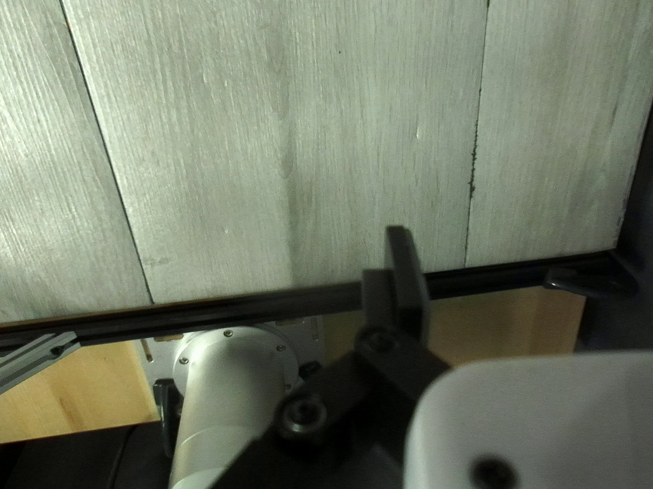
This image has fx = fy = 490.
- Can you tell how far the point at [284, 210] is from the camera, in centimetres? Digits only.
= 44.4
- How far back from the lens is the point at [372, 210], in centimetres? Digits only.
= 45.3
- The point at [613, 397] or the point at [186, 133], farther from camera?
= point at [186, 133]
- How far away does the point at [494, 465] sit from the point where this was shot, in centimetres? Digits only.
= 6.8
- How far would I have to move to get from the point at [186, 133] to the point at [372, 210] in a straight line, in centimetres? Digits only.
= 17.2
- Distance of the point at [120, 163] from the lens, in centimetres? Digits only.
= 40.8
